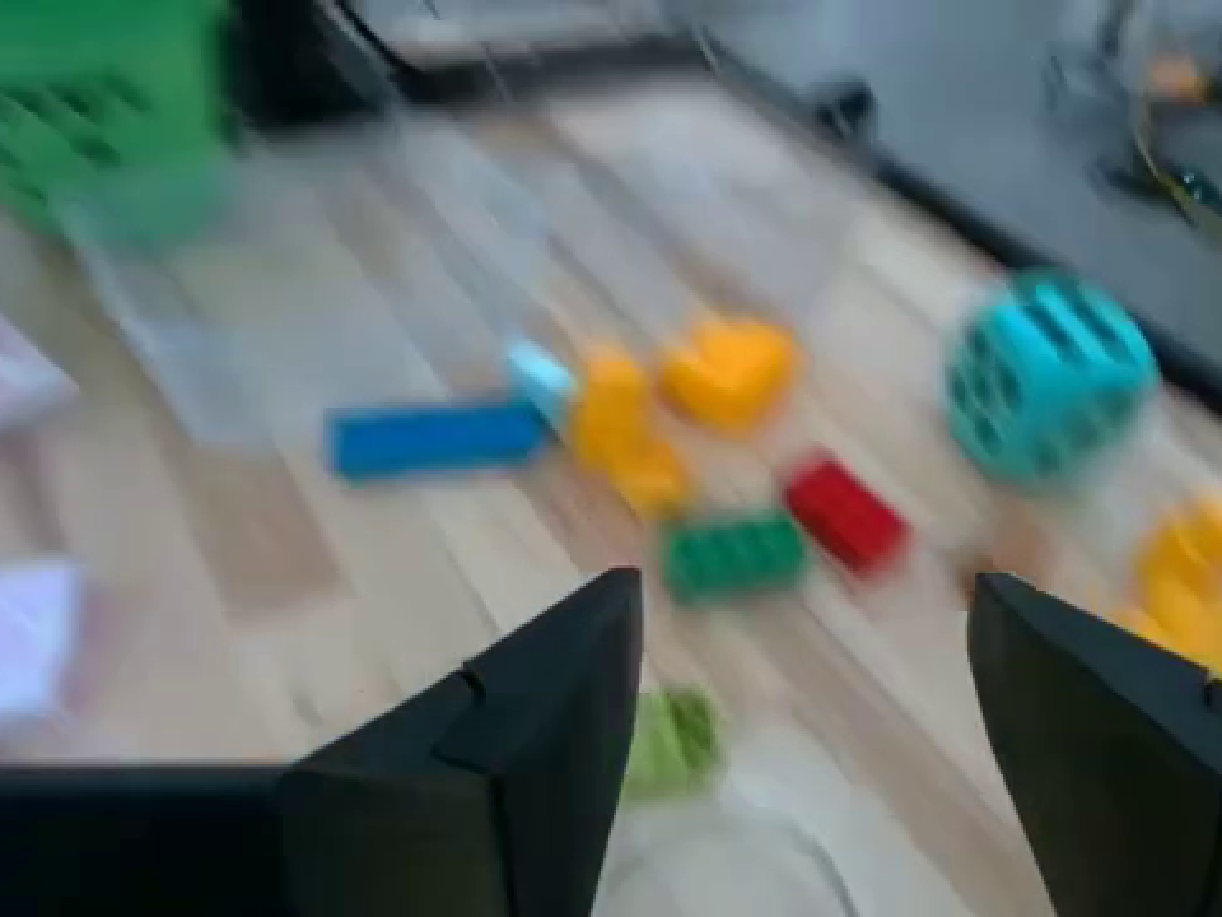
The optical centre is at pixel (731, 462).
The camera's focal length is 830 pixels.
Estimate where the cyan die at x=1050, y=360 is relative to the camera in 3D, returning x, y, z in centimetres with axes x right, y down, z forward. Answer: (16.0, -5.1, 41.2)
